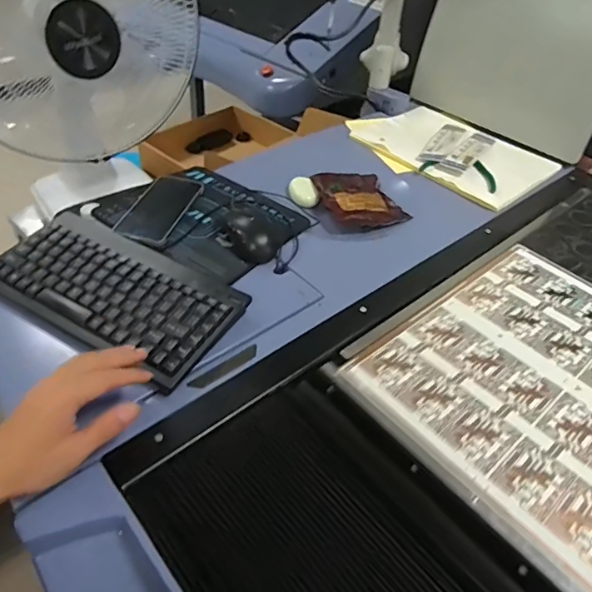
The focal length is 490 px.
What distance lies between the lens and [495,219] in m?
0.772

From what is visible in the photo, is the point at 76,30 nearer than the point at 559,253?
No

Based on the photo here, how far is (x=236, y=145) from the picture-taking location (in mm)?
1505

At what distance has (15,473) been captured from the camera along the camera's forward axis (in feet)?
1.203

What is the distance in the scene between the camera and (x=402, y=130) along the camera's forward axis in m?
0.956

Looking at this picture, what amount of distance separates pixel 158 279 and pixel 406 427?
0.315 metres

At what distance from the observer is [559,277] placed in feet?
2.225

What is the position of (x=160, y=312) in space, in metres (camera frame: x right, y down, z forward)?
(-0.148, 0.018, 0.524)

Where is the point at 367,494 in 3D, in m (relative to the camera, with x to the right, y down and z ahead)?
(0.061, 0.172, 0.427)

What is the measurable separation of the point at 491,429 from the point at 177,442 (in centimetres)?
30.4

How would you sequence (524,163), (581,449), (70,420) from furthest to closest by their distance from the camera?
(524,163), (581,449), (70,420)

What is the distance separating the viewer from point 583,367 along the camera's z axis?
0.562 meters

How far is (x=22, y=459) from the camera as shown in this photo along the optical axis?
0.368m

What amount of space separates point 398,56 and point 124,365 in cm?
90.8

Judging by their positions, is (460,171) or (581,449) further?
(460,171)

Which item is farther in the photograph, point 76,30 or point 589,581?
point 76,30

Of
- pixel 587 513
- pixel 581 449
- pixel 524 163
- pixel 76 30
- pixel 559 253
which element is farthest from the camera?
pixel 524 163

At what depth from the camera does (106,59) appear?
0.865 m

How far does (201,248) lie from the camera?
0.654 metres

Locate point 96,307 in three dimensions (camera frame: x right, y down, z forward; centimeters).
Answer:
(-21.9, 1.3, 52.5)

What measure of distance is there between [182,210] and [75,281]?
206 mm

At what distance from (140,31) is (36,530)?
95.8 cm

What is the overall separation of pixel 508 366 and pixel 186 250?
16.40 inches
